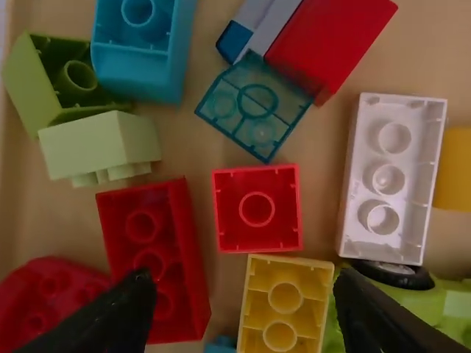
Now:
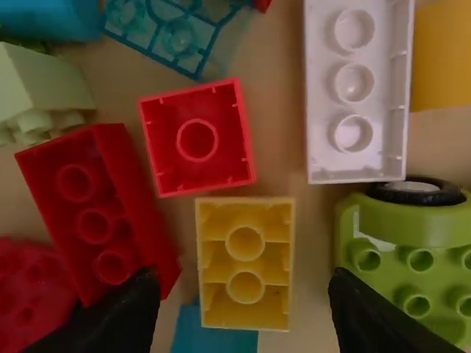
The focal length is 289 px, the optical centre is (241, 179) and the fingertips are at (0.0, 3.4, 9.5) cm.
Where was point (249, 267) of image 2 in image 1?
[284, 318]
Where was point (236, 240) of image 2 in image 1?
[277, 293]
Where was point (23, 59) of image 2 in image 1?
[126, 124]
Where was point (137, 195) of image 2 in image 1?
[190, 243]
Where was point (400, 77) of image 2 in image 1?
[426, 181]
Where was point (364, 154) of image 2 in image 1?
[388, 237]
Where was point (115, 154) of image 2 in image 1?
[180, 206]
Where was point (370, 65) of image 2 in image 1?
[403, 168]
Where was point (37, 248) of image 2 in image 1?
[88, 273]
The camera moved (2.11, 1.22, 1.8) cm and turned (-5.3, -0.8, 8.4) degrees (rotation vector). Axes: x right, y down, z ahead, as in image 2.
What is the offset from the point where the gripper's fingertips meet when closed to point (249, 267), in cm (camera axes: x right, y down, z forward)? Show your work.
Match in image 1: (284, 318)
Lens distortion: small
With the camera's turn undone = (284, 318) rotated by (5.3, 0.8, -8.4) degrees = (304, 279)
Disparity in x = 304 - 249 = 55 px
Pixels from centre = 304 - 241 = 63 px
Depth = (focal length * move right - pixels from centre * move ahead) / disparity = (289 * 2.11 - 63 * 1.8) / 55 = (609.79 - 113.4) / 55 = 496.39 / 55 = 9.0 cm
Right of the camera = (x - centre x) * depth / focal length = (249 - 241) * 9.0 / 289 = 0.2 cm
Down from the camera = (y - centre y) * depth / focal length = (267 - 179) * 9.0 / 289 = 2.7 cm
From the fingertips = (right, down, depth) - fingertips = (0.2, 2.7, 9.0) - (0.0, 3.4, 9.5) = (0.2, -0.7, -0.5) cm
Would the fingertips close on that exact spot? yes
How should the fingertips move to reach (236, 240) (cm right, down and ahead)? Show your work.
Match in image 1: (277, 293)
Lens distortion: small
With the camera's turn undone = (277, 293) rotated by (5.3, 0.8, -8.4) degrees = (294, 257)
Disparity in x = 294 - 236 = 58 px
Pixels from centre = 294 - 241 = 53 px
Depth = (focal length * move right - pixels from centre * move ahead) / disparity = (289 * 2.11 - 53 * 1.8) / 58 = (609.79 - 95.4) / 58 = 514.39 / 58 = 8.9 cm
Right of the camera = (x - centre x) * depth / focal length = (236 - 241) * 8.9 / 289 = -0.2 cm
Down from the camera = (y - centre y) * depth / focal length = (240 - 179) * 8.9 / 289 = 1.9 cm
From the fingertips = (right, down, depth) - fingertips = (-0.2, 1.9, 8.9) - (0.0, 3.4, 9.5) = (-0.2, -1.5, -0.6) cm
Would the fingertips close on that exact spot? maybe
